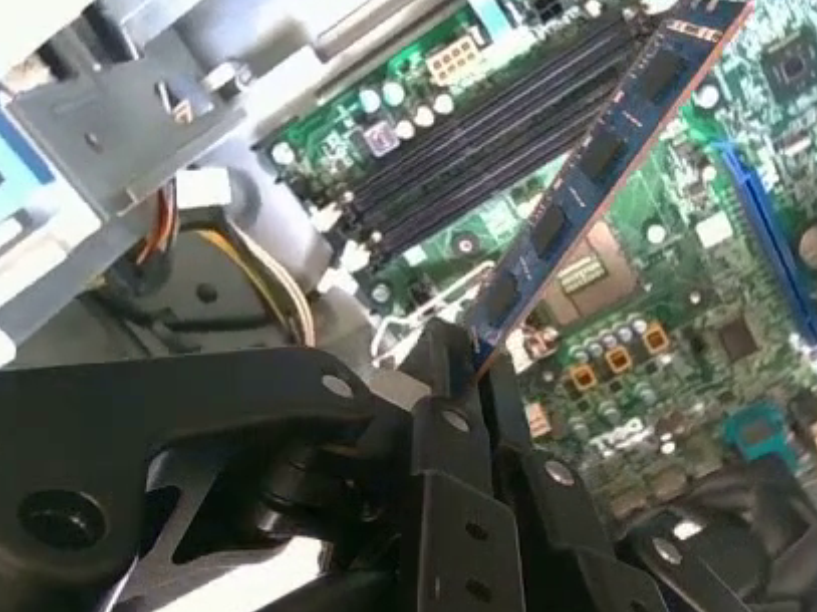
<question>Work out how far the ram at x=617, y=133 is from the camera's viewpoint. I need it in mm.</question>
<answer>142</answer>
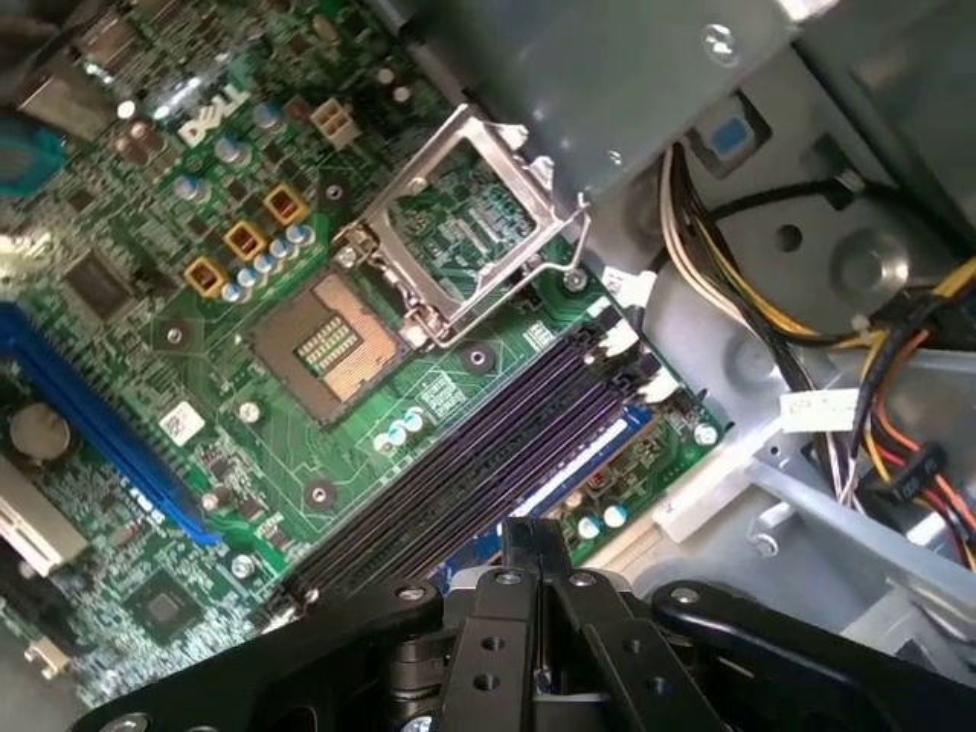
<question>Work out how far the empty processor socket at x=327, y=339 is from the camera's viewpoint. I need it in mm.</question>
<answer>210</answer>
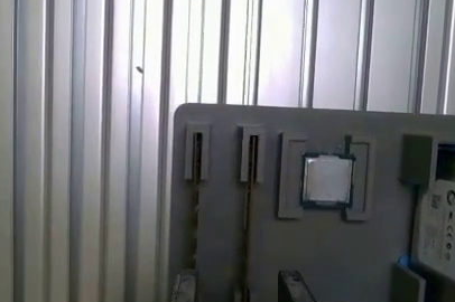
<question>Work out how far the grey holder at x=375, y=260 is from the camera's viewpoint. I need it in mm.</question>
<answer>314</answer>
